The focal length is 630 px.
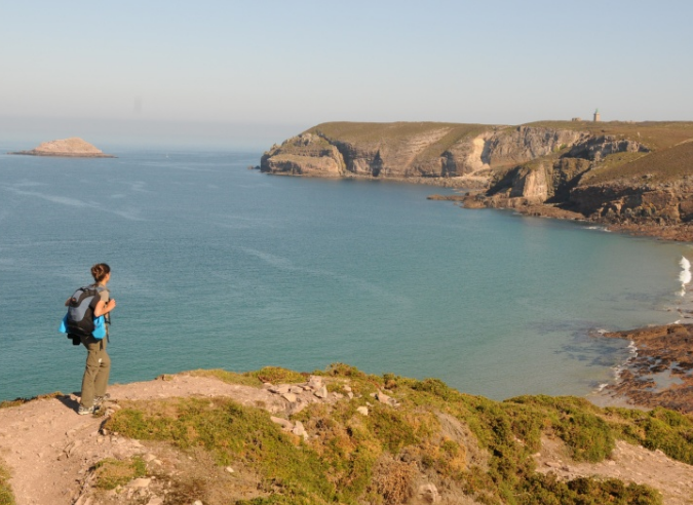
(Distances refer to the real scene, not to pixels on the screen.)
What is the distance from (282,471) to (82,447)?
3670 mm

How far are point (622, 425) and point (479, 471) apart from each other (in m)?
7.83

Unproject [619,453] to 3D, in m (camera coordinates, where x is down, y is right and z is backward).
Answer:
(5.68, 7.72, -17.83)

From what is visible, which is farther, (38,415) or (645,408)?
(645,408)

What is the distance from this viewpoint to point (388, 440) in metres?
14.1

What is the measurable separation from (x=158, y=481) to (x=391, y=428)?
5.71 meters

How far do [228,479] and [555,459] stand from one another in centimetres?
960

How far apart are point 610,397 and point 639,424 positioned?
20.0 meters

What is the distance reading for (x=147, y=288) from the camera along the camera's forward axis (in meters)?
58.2

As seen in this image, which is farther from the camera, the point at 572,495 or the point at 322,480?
the point at 572,495

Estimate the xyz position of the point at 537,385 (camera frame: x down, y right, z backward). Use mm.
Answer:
(8602, 12356, -40781)

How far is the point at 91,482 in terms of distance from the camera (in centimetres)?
1024

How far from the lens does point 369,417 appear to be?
47.9ft

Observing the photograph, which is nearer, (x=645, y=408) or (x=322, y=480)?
(x=322, y=480)

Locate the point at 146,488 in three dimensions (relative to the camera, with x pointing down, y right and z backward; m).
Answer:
(3.83, -3.25, -10.23)

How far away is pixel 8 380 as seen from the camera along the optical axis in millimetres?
36656

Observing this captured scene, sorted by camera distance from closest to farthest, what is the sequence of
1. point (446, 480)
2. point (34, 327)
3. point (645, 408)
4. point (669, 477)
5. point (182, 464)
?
point (182, 464), point (446, 480), point (669, 477), point (645, 408), point (34, 327)

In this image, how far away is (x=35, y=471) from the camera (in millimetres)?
10852

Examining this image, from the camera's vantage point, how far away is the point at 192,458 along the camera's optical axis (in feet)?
37.7

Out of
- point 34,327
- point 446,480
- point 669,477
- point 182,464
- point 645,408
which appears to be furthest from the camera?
point 34,327

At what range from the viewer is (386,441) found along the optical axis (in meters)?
14.0

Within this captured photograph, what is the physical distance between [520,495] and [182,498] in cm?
831

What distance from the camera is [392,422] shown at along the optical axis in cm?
1455
